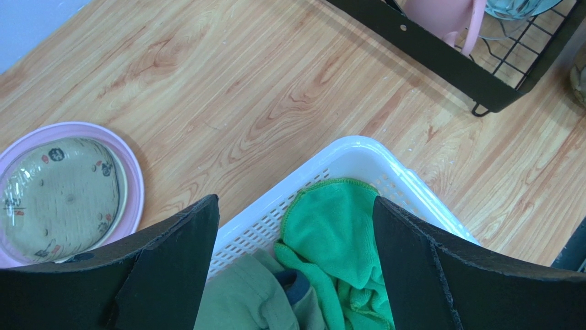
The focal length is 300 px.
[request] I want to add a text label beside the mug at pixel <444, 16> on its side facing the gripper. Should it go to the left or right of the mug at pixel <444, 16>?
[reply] left
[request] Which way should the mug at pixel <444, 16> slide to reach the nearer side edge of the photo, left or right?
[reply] right
